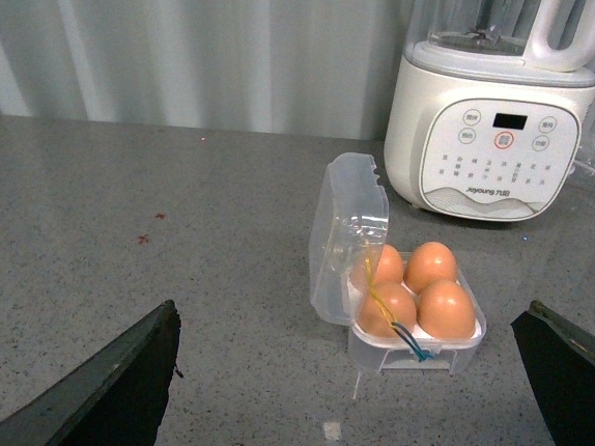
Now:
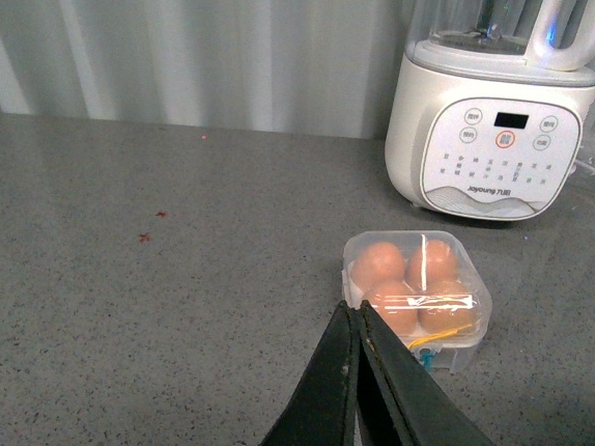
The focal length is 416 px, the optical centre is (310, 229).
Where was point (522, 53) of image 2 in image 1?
[521, 54]
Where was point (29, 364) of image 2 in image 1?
[28, 366]
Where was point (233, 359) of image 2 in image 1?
[232, 361]
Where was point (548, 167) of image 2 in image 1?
[547, 168]
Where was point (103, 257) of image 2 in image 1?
[102, 259]
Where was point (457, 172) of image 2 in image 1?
[456, 173]
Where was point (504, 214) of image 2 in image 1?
[503, 214]
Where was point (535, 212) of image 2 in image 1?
[534, 212]
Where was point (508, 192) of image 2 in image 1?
[507, 193]
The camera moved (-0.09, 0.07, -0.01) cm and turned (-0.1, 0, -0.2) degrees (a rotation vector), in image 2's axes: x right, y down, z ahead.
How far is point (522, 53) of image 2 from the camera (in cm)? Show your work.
Match in image 1: (521, 54)
Lens distortion: small
Without the rotation = (521, 54) rotated by (0.1, 0, 0.2) degrees = (522, 54)
Parallax in y = 54 - 53 = 1 px, too small to triangulate
Estimated depth ≈ 43.5 cm
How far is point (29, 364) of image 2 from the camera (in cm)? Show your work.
Match in image 1: (28, 366)
Lens distortion: small
Without the rotation = (28, 366) rotated by (0.1, 0, 0.2) degrees = (28, 364)
Parallax in x = 28 - 29 = -1 px, too small to triangulate
Estimated depth ≈ 28.5 cm
